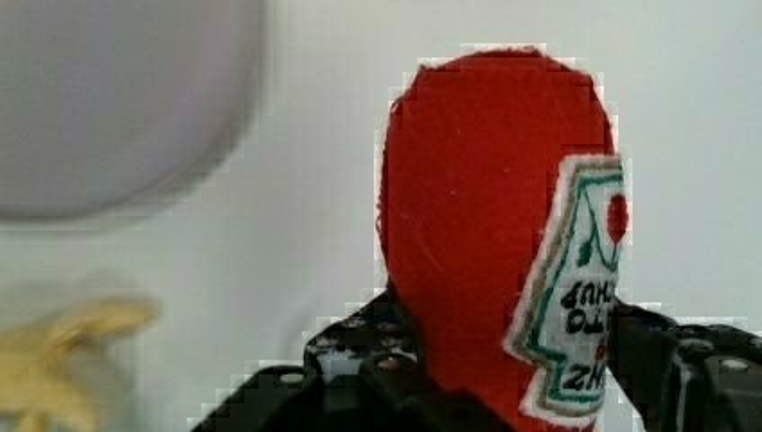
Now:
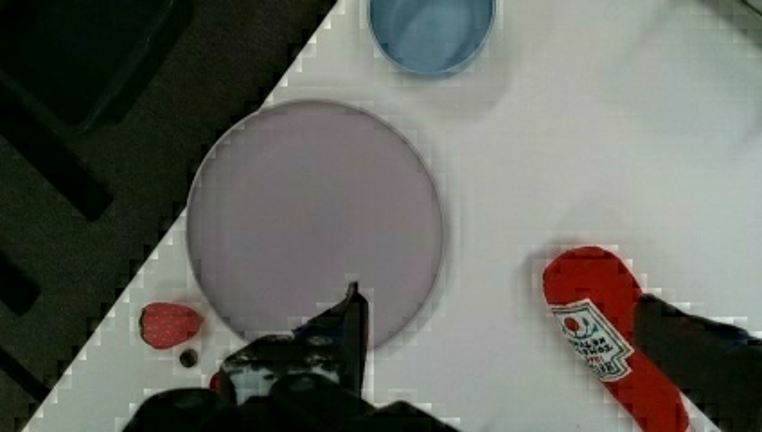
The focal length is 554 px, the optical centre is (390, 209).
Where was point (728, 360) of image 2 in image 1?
on the gripper
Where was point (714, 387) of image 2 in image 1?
on the gripper
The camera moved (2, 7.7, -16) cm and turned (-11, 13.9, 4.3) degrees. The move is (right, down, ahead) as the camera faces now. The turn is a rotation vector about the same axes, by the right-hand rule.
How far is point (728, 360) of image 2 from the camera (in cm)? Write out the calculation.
Match in image 1: it moves with the camera, so can't triangulate
Depth ≈ 12.4 cm
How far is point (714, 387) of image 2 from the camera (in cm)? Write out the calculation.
Match in image 1: it moves with the camera, so can't triangulate
Depth ≈ 13.0 cm
